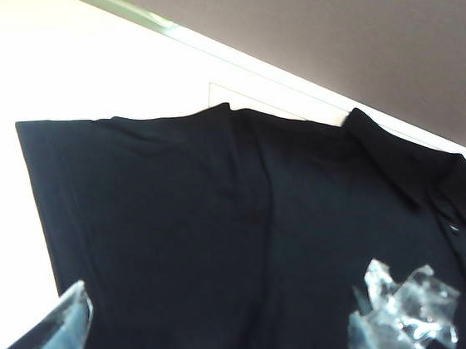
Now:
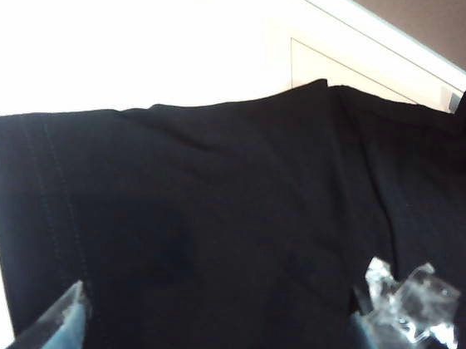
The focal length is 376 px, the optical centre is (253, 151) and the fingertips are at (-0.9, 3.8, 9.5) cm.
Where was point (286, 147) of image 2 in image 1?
[199, 142]
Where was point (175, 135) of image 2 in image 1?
[126, 132]
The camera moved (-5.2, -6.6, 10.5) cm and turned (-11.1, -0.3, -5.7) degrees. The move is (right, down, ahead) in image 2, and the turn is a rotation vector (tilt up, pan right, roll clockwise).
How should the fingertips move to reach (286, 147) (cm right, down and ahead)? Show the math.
In image 1: (199, 142)
Lens distortion: small
Without the rotation = (199, 142) rotated by (11.1, 0.3, 5.7) degrees = (205, 63)
Disparity in y = 63 − 147 = -84 px
Pixels from centre = 63 − 151 = -88 px
Depth = (focal length × move down − pixels from centre × move ahead) ÷ disparity = (376 × (-6.6) − (-88) × 10.5) ÷ (-84) = (-2481.6 − (-924)) ÷ (-84) = -1557.6 ÷ (-84) = 18.5 cm
Right of the camera = (x − centre x) × depth ÷ focal length = (286 − 253) × 18.5 ÷ 376 = 1.6 cm
Down from the camera = (y − centre y) × depth ÷ focal length = (147 − 151) × 18.5 ÷ 376 = -0.2 cm
From the fingertips = (right, down, depth) − fingertips = (1.6, -0.2, 18.5) − (-0.9, 3.8, 9.5) = (2.5, -4.0, 9.0) cm
Between the fingers? no
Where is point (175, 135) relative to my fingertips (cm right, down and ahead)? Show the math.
In image 1: (126, 132)
Lens distortion: small
Without the rotation = (126, 132) rotated by (11.1, 0.3, 5.7) degrees = (130, 44)
Disparity in y = 44 − 135 = -91 px
Pixels from centre = 44 − 151 = -107 px
Depth = (focal length × move down − pixels from centre × move ahead) ÷ disparity = (376 × (-6.6) − (-107) × 10.5) ÷ (-91) = (-2481.6 − (-1123.5)) ÷ (-91) = -1358.1 ÷ (-91) = 14.9 cm
Right of the camera = (x − centre x) × depth ÷ focal length = (175 − 253) × 14.9 ÷ 376 = -3.1 cm
Down from the camera = (y − centre y) × depth ÷ focal length = (135 − 151) × 14.9 ÷ 376 = -0.6 cm
From the fingertips = (right, down, depth) − fingertips = (-3.1, -0.6, 14.9) − (-0.9, 3.8, 9.5) = (-2.2, -4.4, 5.4) cm
Between the fingers? no
